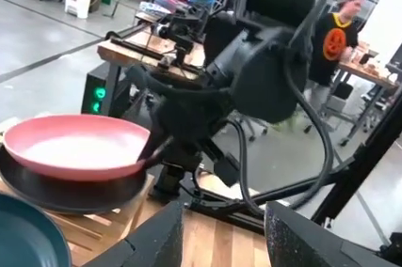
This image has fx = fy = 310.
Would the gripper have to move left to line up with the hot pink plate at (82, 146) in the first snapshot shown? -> yes
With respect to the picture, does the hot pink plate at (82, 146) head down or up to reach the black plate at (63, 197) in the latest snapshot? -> down
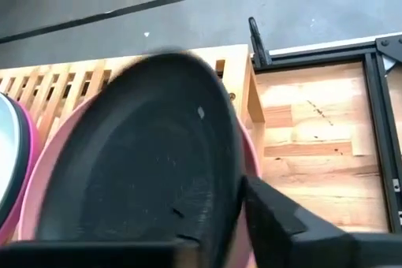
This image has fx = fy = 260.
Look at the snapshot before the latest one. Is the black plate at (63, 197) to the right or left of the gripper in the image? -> left
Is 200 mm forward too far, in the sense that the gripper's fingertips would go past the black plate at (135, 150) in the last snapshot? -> yes
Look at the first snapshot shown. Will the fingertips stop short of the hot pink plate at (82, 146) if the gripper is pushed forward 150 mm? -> yes
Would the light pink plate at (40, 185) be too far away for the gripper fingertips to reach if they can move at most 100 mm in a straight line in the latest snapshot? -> yes
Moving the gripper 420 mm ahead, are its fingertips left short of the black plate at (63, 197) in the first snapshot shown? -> no
